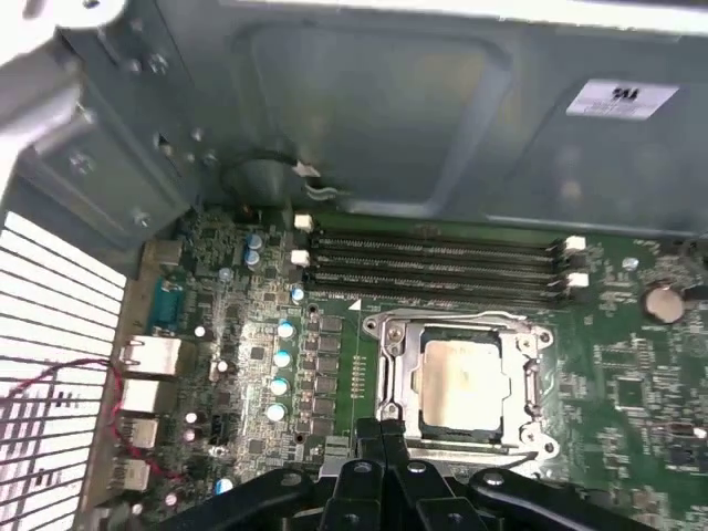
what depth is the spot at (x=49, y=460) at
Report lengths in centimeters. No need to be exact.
16 centimeters.

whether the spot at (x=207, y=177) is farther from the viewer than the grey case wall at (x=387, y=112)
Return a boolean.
True

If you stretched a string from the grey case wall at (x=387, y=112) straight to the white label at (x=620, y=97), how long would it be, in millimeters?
80 millimeters.

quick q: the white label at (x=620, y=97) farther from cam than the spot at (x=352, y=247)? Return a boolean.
False

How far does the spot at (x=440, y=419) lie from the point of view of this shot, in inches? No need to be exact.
8 inches.

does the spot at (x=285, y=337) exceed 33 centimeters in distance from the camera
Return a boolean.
False

